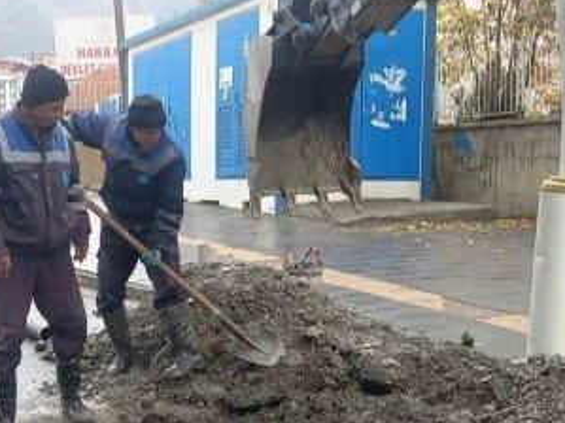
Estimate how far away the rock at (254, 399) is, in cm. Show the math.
Endpoints: (222, 406), (287, 395)
Actual size: about 32.0 cm
Apparent size = sqrt((287 - 222)^2 + (406 - 395)^2) = 66 px
Focal length: about 1040 px
Depth = focal length * actual size / apparent size = 1040 * 32.0 / 66 = 504.2 cm
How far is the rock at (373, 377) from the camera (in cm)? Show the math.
Endpoints: (352, 377), (397, 377)
Actual size: about 20.9 cm
Apparent size = 397 - 352 = 45 px
Depth = focal length * actual size / apparent size = 1040 * 20.9 / 45 = 483.0 cm
